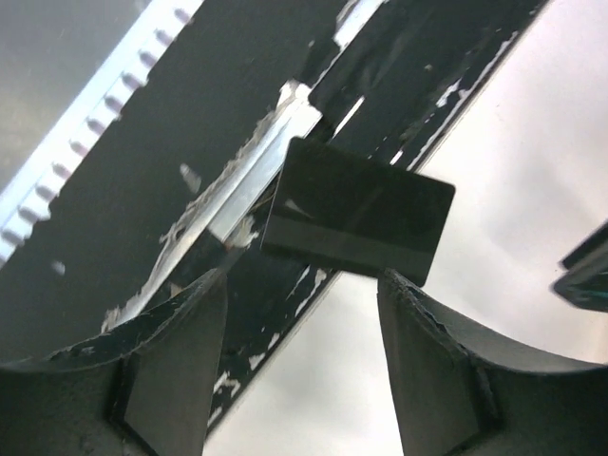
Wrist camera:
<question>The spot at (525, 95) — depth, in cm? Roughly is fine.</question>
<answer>20 centimetres.</answer>
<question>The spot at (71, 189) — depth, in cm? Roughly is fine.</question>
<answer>16 centimetres.</answer>
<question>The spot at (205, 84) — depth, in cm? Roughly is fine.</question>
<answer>16 centimetres.</answer>
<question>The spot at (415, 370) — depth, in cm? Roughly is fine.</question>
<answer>10 centimetres.</answer>
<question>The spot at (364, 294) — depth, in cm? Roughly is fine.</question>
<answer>20 centimetres.</answer>
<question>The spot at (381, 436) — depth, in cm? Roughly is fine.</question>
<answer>22 centimetres.</answer>
